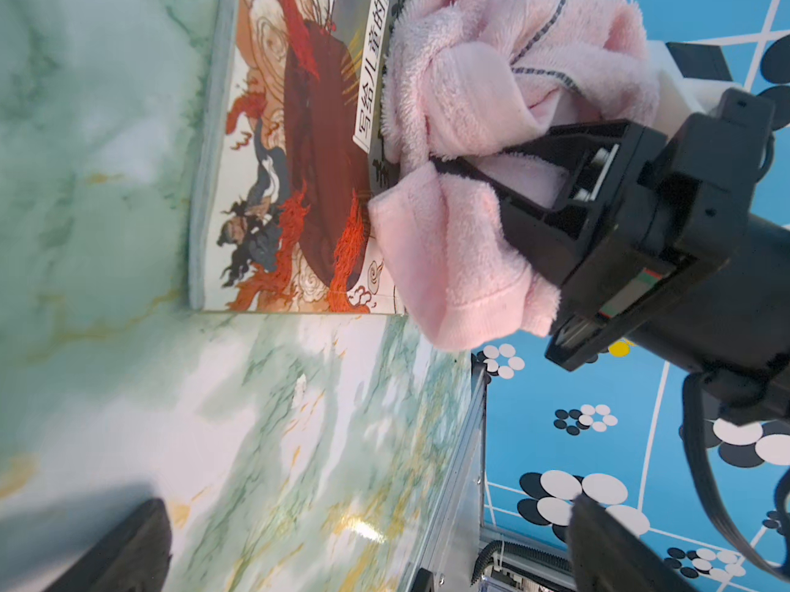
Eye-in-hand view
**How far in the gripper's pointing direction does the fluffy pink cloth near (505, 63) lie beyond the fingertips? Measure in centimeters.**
Close to 10.5 centimeters.

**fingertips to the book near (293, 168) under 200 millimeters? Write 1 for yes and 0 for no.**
1

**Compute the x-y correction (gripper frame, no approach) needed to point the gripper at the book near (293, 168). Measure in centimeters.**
It's 1.9 centimeters left and 6.3 centimeters up.

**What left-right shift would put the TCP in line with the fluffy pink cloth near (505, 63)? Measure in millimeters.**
Maybe 52 millimeters right.

